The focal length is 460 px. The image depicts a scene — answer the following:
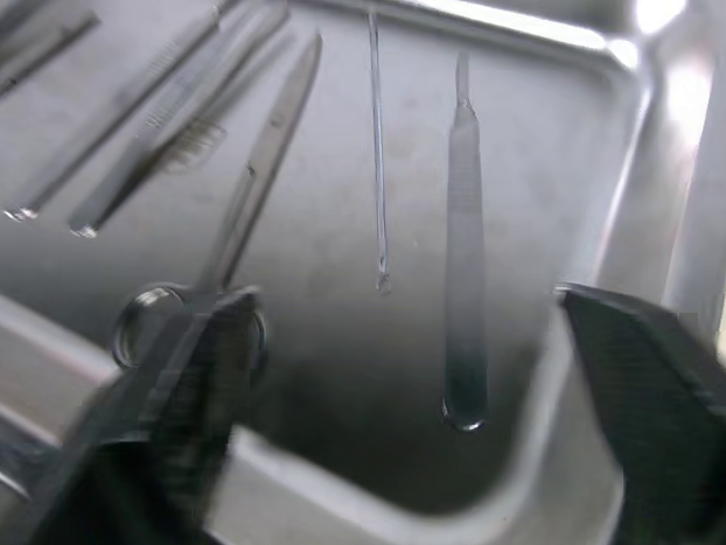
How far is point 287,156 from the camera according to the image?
0.142 m

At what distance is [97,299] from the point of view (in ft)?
0.401

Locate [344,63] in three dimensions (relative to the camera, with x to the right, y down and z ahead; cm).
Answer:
(-0.7, -7.4, 16.0)

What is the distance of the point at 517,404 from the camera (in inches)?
4.10

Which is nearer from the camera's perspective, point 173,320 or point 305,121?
point 173,320

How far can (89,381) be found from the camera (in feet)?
0.338

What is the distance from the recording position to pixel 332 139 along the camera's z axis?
144 mm

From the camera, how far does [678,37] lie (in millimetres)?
140

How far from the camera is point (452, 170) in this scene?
0.449ft

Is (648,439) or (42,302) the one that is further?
(42,302)

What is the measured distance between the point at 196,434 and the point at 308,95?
0.121 meters

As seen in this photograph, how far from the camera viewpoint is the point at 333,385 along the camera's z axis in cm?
10.9

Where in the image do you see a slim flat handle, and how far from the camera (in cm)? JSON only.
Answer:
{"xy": [462, 239], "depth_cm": 12.6}

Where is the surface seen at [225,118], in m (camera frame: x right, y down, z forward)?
(-0.046, -0.051, 0.151)

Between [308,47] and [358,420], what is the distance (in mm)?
132

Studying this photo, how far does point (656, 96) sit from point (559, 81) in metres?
0.029

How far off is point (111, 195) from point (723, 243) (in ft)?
0.536

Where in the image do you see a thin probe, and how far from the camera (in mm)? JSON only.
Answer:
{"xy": [376, 146], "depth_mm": 142}

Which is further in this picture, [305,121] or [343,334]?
[305,121]
